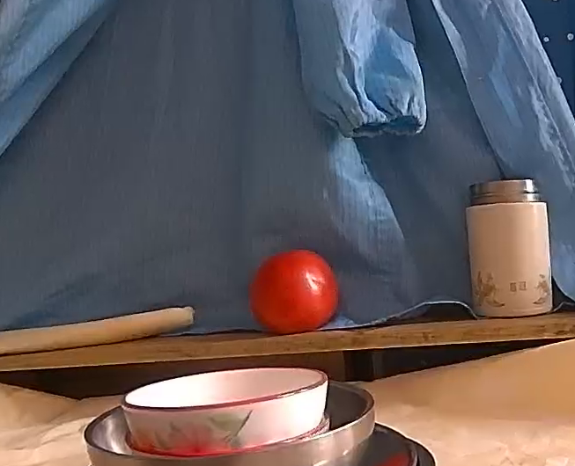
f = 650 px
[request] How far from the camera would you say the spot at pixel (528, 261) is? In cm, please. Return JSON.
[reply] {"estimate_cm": 47.6}
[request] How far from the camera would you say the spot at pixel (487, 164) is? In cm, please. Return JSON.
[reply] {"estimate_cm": 53.4}
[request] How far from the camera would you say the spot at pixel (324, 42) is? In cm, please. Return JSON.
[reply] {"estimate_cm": 45.9}
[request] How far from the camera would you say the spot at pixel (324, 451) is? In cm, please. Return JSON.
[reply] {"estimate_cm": 22.7}
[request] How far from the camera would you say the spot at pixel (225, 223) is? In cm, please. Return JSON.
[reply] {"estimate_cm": 59.1}
